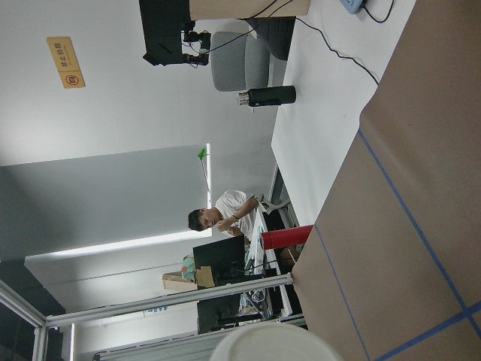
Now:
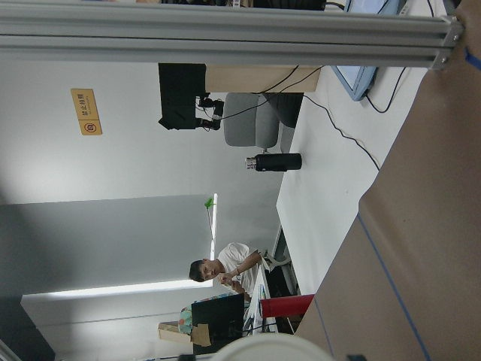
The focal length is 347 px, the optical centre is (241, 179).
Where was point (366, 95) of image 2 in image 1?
[364, 6]
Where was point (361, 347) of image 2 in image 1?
[365, 264]
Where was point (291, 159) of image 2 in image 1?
[285, 92]
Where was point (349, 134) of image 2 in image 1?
[346, 54]
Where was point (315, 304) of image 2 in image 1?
[315, 230]
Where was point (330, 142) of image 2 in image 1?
[325, 66]
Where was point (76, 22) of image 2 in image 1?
out of view
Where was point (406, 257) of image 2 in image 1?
[411, 163]
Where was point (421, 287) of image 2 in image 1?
[427, 190]
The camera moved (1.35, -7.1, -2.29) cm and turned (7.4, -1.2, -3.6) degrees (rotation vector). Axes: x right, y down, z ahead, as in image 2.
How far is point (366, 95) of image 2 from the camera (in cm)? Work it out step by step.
Same point in image 1: (364, 6)
Lens distortion: small
Without the rotation = (364, 6) rotated by (-7.4, 1.2, 3.6) degrees = (374, 65)
Parallax in y = 65 - 95 = -30 px
Pixels from centre = 65 - 179 = -114 px
Depth = (focal length × move down - pixels from centre × move ahead) / parallax = (347 × (-7.1) - (-114) × (-2.29)) / (-30) = (-2463.7 - 261.06) / (-30) = -2724.76 / (-30) = 90.8 cm
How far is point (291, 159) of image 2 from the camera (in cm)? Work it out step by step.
Same point in image 1: (285, 92)
Lens distortion: small
Without the rotation = (285, 92) rotated by (-7.4, 1.2, 3.6) degrees = (295, 141)
Parallax in y = 141 - 159 = -18 px
Pixels from centre = 141 - 179 = -38 px
Depth = (focal length × move down - pixels from centre × move ahead) / parallax = (347 × (-7.1) - (-38) × (-2.29)) / (-18) = (-2463.7 - 87.02) / (-18) = -2550.72 / (-18) = 141.7 cm
